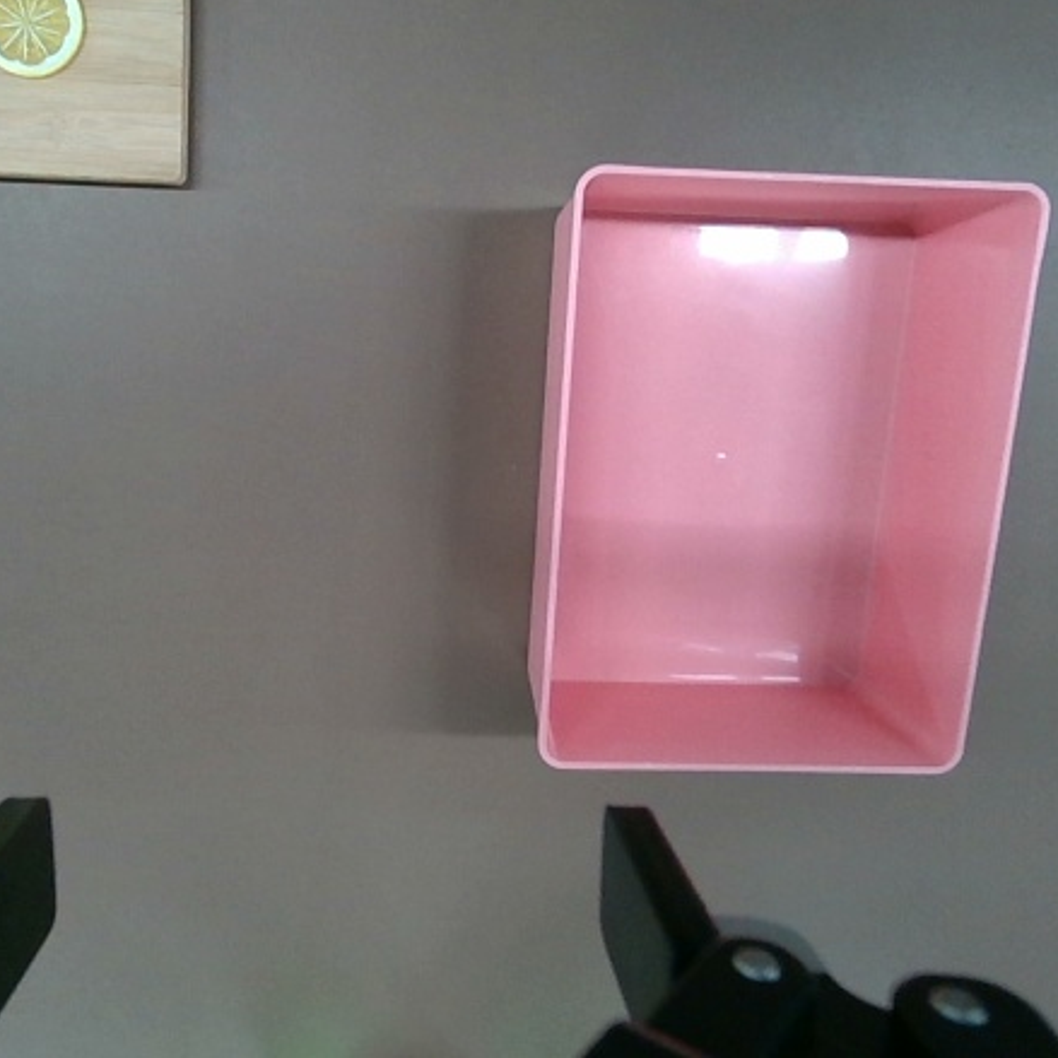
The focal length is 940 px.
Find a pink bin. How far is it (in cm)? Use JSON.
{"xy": [786, 353], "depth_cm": 57.0}
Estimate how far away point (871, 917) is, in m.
0.644
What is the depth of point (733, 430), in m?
0.579
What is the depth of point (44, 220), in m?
0.548
